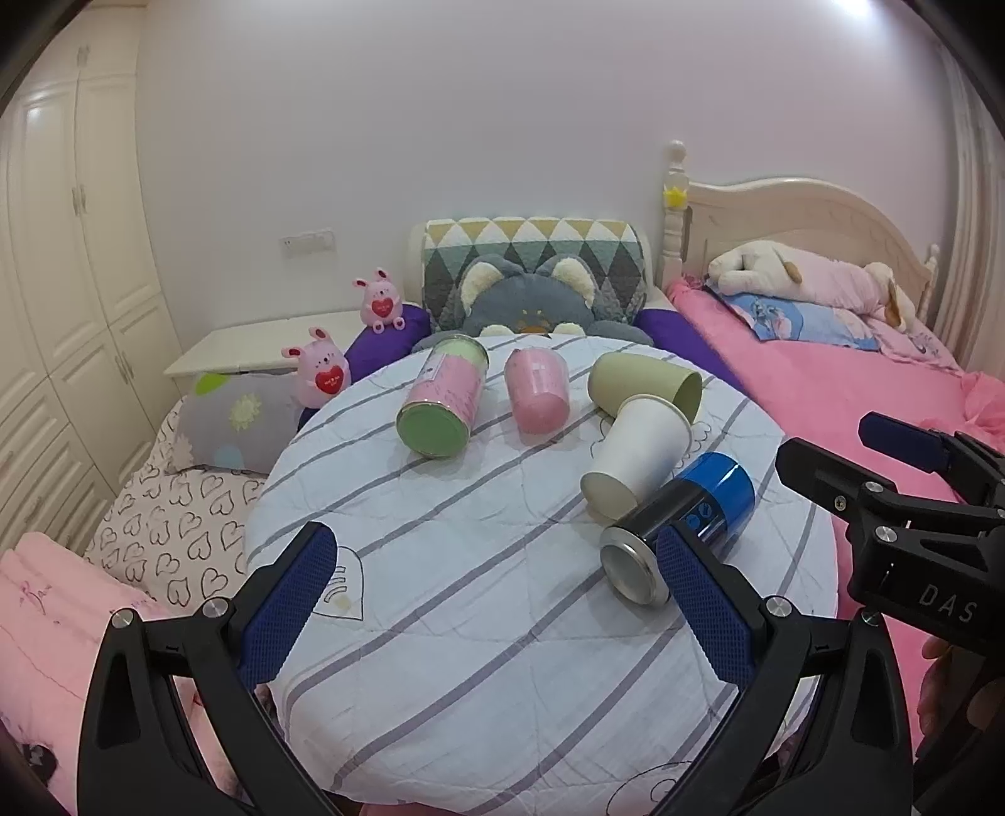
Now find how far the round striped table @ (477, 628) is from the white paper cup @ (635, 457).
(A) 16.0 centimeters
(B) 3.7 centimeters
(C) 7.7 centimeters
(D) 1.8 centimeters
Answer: (A)
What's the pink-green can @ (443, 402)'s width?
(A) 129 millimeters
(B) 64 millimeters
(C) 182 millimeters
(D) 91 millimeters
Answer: (B)
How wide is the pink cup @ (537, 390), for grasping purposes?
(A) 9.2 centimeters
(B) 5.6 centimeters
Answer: (B)
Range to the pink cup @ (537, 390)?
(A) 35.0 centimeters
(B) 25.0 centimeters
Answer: (A)
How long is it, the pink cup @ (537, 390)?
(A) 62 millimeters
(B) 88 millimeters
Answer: (B)
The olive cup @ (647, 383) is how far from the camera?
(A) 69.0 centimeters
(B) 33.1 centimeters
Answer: (B)
